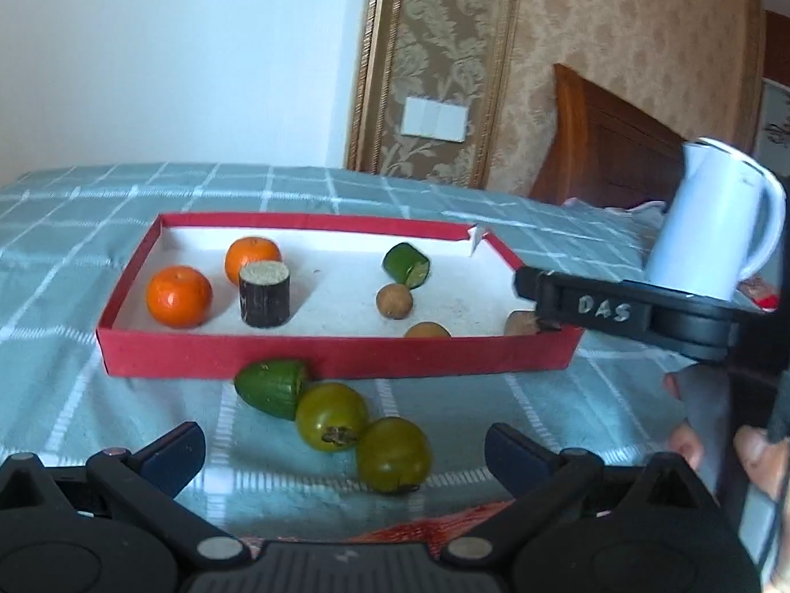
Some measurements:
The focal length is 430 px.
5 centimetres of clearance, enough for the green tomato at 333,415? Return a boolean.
True
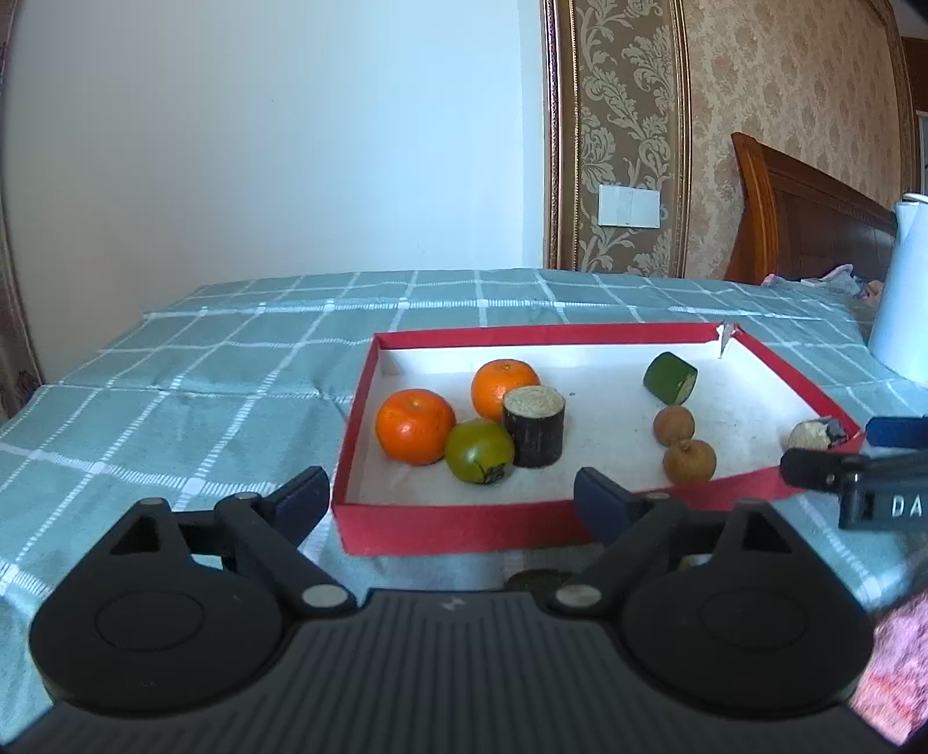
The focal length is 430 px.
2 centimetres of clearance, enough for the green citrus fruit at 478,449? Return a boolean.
False
